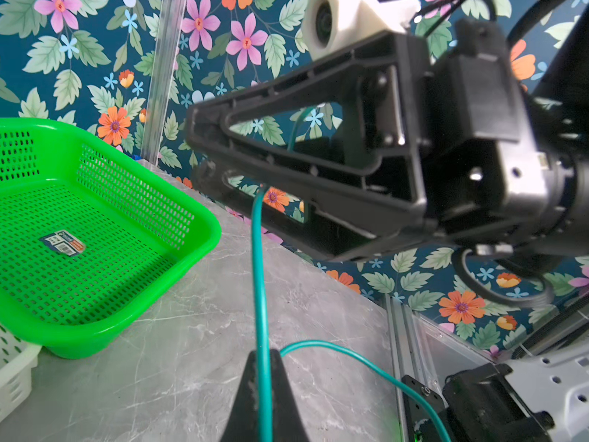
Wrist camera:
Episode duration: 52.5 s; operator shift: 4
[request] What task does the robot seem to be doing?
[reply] Handling a teal cable
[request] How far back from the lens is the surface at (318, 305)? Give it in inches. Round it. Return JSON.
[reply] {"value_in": 20}
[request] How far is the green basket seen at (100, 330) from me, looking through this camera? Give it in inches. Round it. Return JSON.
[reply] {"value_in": 8}
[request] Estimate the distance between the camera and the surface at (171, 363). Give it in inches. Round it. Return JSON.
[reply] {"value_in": 12}
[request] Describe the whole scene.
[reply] A black robotic gripper reaches in from the right over a grey marbled surface, with a teal cable hanging by its fingertips. A bright green plastic basket sits on the left, next to part of a white one. Behind them is a dark blue backdrop covered in colourful flowers and leaves, and more robot hardware shows at the lower right.
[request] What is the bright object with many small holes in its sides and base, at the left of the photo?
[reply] A green plastic basket
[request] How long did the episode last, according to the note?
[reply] 52.5 s
